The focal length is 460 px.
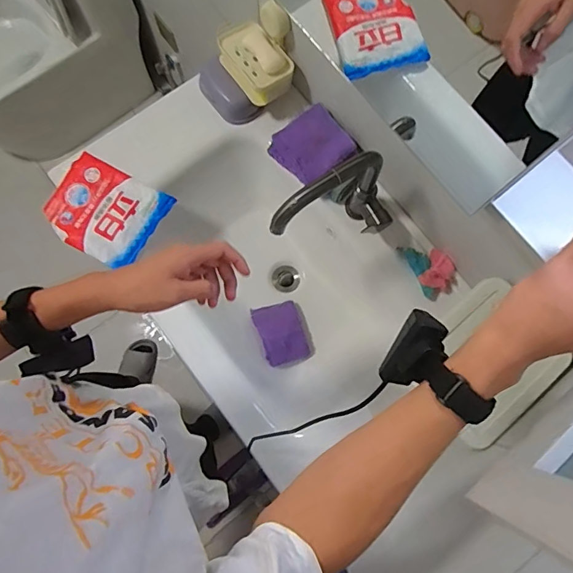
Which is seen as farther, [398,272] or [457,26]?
[457,26]

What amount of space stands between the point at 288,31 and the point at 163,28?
75.6cm

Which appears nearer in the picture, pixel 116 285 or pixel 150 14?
pixel 116 285

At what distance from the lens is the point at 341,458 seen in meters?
0.398

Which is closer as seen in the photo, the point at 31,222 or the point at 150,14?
the point at 150,14

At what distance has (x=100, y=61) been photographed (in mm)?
1441

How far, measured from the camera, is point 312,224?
896 millimetres

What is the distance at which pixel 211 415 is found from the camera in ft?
4.891

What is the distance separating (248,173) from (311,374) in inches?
16.41

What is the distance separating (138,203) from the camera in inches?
32.36

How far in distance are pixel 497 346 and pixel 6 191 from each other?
213.6 cm

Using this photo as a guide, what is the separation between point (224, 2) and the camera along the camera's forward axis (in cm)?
137.0

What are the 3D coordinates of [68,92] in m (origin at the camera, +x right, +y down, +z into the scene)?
(-0.732, -0.652, 1.545)

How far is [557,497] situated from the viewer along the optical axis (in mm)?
322

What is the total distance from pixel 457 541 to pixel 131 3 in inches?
57.80

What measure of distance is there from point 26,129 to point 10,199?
44.8cm

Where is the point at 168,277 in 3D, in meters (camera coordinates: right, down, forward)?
(-0.116, -0.009, 0.450)

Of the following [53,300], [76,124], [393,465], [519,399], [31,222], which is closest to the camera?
[393,465]

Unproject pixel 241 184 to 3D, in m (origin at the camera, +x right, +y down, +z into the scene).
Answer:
(-0.092, -0.206, 0.933)

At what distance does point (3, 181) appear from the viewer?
189.7cm

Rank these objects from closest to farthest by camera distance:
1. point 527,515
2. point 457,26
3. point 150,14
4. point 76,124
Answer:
point 527,515
point 150,14
point 76,124
point 457,26

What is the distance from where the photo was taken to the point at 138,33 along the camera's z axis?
53.36 inches

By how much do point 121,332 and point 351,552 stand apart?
1.322 metres
